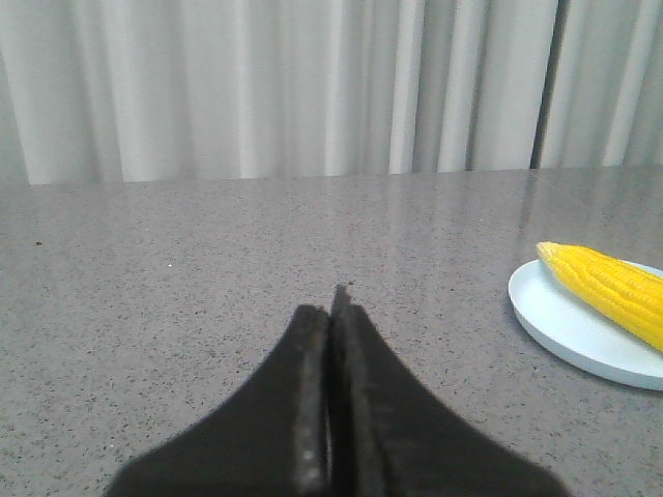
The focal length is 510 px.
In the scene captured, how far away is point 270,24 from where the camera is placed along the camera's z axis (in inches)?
28.50

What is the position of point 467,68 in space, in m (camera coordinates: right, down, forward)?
(0.208, -0.241, 0.784)

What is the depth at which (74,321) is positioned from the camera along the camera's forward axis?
0.438 m

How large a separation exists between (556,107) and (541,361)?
0.570m

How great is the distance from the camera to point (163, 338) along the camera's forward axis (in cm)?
41.6

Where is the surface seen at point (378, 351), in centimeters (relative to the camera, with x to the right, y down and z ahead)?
(0.9, 2.4, 9.6)

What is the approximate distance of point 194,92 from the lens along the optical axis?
0.754 meters

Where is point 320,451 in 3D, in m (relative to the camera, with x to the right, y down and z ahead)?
(-0.001, 0.029, 0.065)

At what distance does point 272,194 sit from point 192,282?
10.23 inches

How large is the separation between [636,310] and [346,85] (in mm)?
506

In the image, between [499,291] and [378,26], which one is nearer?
[499,291]

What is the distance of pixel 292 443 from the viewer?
2.55 inches

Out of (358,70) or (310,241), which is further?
(358,70)

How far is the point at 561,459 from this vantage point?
12.23 inches

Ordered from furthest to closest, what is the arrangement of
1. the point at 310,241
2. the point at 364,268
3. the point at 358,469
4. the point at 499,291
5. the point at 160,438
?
1. the point at 310,241
2. the point at 364,268
3. the point at 499,291
4. the point at 160,438
5. the point at 358,469

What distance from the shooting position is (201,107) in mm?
762

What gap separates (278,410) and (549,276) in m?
0.473

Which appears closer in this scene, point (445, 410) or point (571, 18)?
point (445, 410)

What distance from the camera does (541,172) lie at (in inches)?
33.20

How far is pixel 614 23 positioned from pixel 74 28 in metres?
0.802

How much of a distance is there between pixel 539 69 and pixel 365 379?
0.824 meters

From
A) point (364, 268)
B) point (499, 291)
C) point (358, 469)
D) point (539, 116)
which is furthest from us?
point (539, 116)

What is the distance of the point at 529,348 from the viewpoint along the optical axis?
0.409 meters
